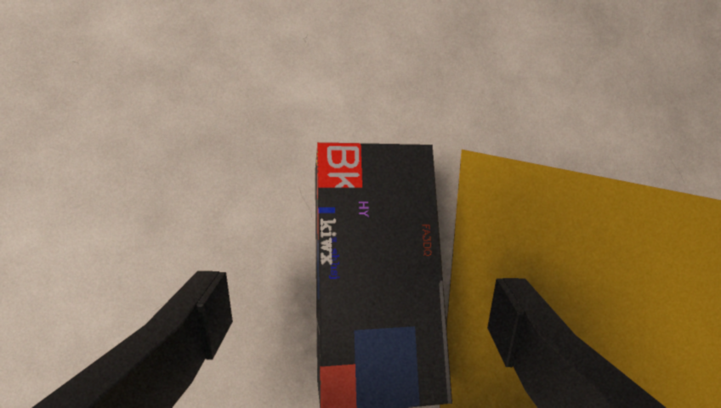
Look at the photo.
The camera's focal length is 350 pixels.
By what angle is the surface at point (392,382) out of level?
approximately 0 deg

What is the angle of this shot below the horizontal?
approximately 76 deg

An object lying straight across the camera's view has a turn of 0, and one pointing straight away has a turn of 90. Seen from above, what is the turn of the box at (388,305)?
approximately 88 deg

